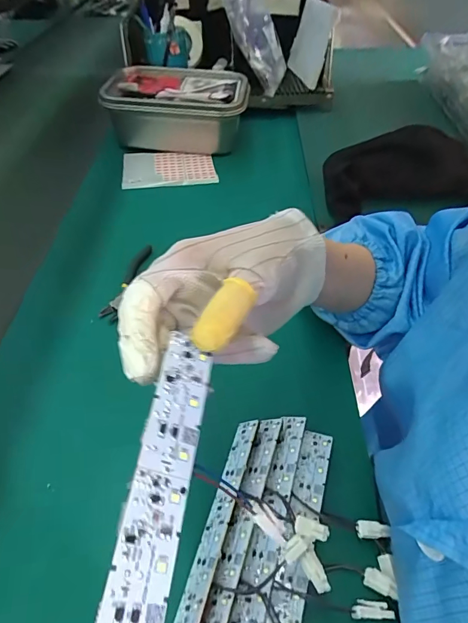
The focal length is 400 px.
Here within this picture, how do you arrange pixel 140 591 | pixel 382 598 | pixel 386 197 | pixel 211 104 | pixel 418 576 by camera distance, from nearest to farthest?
pixel 140 591 → pixel 418 576 → pixel 382 598 → pixel 386 197 → pixel 211 104

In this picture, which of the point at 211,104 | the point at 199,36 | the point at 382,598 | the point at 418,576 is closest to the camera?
the point at 418,576

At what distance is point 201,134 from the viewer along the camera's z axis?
69.4 centimetres

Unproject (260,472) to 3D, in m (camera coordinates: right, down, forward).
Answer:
(0.021, 0.128, 0.320)

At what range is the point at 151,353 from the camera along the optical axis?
18.7 cm

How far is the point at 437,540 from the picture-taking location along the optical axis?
198mm

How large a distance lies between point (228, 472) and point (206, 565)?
6.9 centimetres

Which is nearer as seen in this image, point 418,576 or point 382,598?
point 418,576

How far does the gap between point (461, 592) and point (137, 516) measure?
0.15m

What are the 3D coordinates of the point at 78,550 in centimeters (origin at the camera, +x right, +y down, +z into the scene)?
(-11.9, 18.3, 30.4)

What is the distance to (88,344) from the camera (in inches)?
16.65

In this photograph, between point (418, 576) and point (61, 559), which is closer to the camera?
point (418, 576)

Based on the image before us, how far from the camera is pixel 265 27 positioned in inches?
32.01

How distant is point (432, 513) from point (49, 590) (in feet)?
0.88

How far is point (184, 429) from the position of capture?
177 millimetres

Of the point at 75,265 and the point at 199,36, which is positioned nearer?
the point at 75,265

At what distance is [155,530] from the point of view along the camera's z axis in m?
0.15

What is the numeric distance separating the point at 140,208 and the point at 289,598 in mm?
551

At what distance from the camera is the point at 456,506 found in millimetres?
198

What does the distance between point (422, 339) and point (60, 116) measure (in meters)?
0.82

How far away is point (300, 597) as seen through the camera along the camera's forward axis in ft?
0.88

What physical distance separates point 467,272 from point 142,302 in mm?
241

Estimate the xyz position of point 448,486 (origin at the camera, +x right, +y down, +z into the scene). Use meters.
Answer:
(0.109, 0.089, 0.204)
